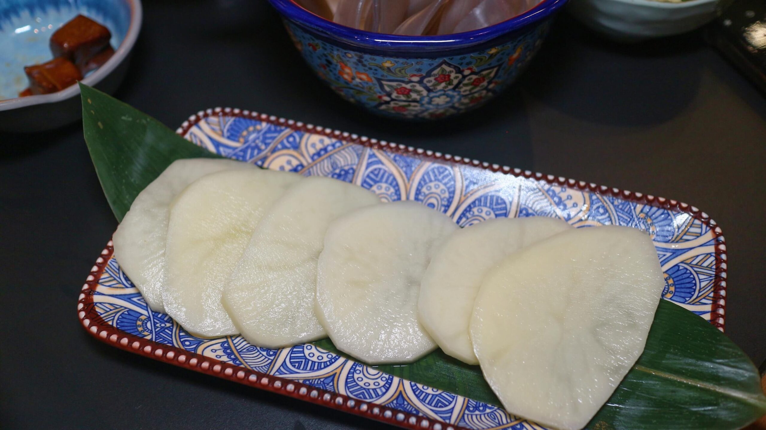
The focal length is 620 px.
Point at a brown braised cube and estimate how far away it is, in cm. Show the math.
Pixel: (80, 40)
Edge pixels: (51, 47), (110, 33)
Size in pixels = sqrt((110 - 51)^2 + (47 - 33)^2) = 61 px
Real size ≈ 3.4 cm
Distance from the camera = focal length * real size / size in pixels = 620 * 3.4 / 61 = 34.6 cm
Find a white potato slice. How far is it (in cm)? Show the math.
Pixel: (288, 264)
Edge pixels: (249, 342), (329, 178)
Size in pixels = sqrt((329 - 249)^2 + (342 - 178)^2) = 182 px
Real size ≈ 7.6 cm
Distance from the camera = focal length * real size / size in pixels = 620 * 7.6 / 182 = 25.9 cm
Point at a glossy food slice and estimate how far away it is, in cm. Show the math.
Pixel: (567, 321)
Edge pixels: (504, 404), (636, 229)
Size in pixels = sqrt((636 - 504)^2 + (404 - 229)^2) = 219 px
Real size ≈ 8.5 cm
Distance from the camera = focal length * real size / size in pixels = 620 * 8.5 / 219 = 24.1 cm
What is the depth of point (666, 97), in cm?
35.3
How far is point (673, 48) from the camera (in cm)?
37.1
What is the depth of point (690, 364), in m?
0.24
